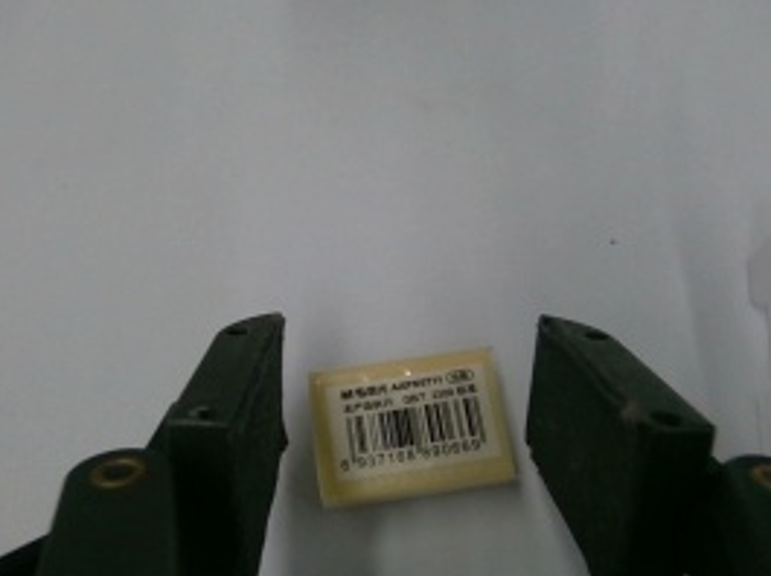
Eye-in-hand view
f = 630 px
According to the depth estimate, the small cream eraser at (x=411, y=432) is 4 in from the camera.
